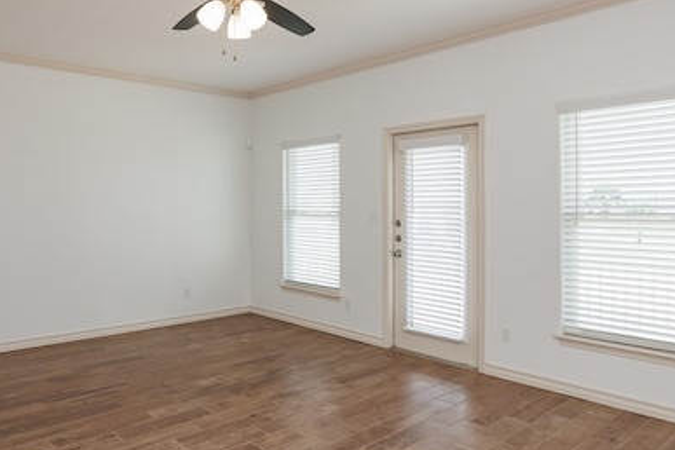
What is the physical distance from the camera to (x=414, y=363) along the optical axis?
15.8 feet

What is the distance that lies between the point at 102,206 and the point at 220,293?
186 centimetres

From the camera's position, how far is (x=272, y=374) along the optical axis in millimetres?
4404

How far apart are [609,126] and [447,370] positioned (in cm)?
230

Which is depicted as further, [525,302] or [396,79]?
[396,79]

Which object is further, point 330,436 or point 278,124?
point 278,124

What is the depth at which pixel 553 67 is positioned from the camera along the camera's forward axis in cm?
409

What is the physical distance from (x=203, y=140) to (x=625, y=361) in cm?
481

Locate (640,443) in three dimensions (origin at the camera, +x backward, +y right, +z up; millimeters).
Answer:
(-3326, 1756, -1274)

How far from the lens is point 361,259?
553 cm

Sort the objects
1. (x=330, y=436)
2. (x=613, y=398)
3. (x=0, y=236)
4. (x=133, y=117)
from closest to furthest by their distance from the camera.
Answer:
(x=330, y=436)
(x=613, y=398)
(x=0, y=236)
(x=133, y=117)

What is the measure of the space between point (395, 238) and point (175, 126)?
2917 millimetres

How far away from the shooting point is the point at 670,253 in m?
3.65

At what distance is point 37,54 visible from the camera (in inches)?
187

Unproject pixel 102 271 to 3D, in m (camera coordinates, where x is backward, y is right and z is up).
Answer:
(-5.48, -2.55, -0.49)

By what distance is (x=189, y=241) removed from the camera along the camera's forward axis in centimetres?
622

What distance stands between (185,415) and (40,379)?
1.51 meters

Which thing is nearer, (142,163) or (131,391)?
(131,391)

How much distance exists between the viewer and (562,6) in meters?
3.95

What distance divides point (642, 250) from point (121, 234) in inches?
189

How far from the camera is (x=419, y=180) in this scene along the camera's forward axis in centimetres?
504

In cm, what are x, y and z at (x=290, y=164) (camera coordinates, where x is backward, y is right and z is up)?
(-636, -60, 74)

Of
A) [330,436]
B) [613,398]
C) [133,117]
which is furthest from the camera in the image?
[133,117]
